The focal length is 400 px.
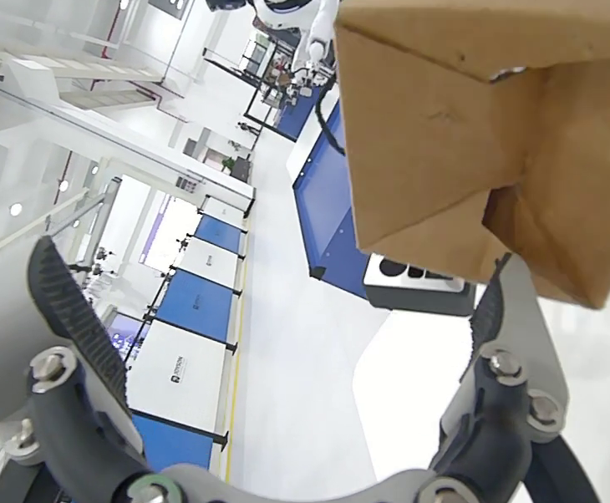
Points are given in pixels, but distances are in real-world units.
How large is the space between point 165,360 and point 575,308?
4248 millimetres

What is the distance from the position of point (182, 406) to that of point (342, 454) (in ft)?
7.533

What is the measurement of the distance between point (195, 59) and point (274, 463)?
25.331 ft

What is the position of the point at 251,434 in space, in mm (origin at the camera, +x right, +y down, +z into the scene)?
(-428, 1456, 3175)

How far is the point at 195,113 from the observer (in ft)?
26.749

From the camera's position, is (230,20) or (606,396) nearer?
(606,396)

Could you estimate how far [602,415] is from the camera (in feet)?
1.032

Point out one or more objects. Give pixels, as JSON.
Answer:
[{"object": "carton", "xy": [513, 109]}]

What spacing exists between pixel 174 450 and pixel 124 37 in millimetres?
8111

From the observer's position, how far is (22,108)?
19.501 ft

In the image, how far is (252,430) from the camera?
318.8cm

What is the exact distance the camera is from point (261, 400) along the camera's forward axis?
3307mm

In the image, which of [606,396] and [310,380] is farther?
[310,380]

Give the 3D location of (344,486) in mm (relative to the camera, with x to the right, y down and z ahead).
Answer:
(181, 1074, 1825)

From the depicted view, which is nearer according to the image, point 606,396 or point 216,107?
point 606,396

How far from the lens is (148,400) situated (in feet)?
11.876

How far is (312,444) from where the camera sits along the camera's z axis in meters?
2.257

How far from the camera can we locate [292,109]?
2.867 metres
